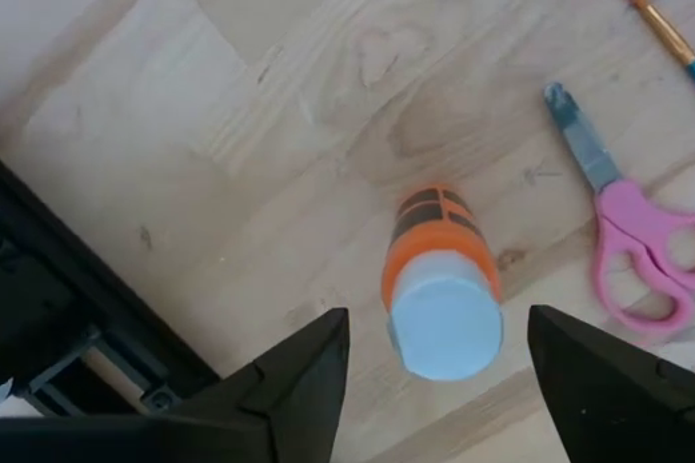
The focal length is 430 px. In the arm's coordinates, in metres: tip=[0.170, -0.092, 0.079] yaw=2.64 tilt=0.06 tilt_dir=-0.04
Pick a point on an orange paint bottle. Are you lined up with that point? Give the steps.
Orange paint bottle: pixel (440, 288)
Going straight down, the gripper lands at: (435, 319)
Error right in the image ~ 0.000 m
Error up in the image ~ 0.012 m
Image right, in the arm's axes = (cos(yaw), sin(yaw)) = (cos(2.64), sin(2.64)) = (-0.877, 0.481)
Image up, in the arm's axes = (-sin(yaw), cos(yaw)) = (-0.481, -0.877)
Move = error right * image right + error up * image up = 0.000 * (-0.877, 0.481) + 0.012 * (-0.481, -0.877) = (-0.006, -0.011) m
Goal = tip + move = (0.170, -0.092) + (-0.006, -0.011) = (0.164, -0.103) m
Length of the move = sqrt((-0.006)**2 + (-0.011)**2) = 0.013 m
Lined up (within 0.02 m)? 0.013 < 0.02, so yes
